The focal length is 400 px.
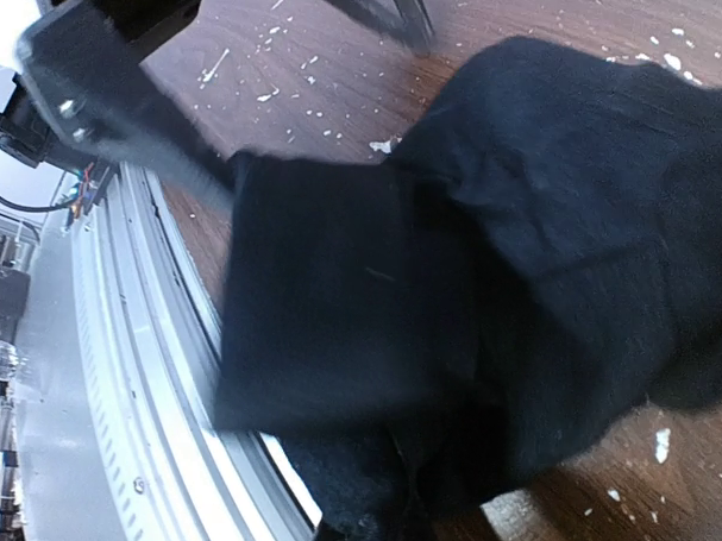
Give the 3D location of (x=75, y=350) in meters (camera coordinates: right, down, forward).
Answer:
(-0.254, 0.070, 0.293)

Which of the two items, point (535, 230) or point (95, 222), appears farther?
point (95, 222)

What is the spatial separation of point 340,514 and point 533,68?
0.436ft

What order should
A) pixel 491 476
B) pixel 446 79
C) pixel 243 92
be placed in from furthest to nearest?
pixel 243 92
pixel 446 79
pixel 491 476

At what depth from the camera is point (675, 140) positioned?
0.08 m

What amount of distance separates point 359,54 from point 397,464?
0.17m

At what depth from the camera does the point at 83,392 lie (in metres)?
0.26

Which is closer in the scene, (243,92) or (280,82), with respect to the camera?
(280,82)

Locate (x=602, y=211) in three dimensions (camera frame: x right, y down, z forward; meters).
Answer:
(0.059, -0.015, 0.086)

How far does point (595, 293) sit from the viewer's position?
85mm

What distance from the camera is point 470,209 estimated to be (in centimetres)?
10.8

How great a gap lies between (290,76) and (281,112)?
1.01 inches

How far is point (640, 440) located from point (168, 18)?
19.6cm

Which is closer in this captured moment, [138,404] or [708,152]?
[708,152]

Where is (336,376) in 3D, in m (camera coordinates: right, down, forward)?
(-0.005, 0.021, 0.078)

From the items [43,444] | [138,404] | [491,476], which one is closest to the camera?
[491,476]

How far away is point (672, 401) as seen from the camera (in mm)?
73

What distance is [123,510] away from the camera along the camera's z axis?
0.628ft

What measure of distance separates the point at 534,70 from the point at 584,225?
0.182 feet

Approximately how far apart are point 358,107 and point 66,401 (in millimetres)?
351

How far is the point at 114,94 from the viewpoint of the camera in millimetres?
75

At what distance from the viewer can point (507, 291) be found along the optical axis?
0.321ft

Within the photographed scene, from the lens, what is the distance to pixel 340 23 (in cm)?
19.3
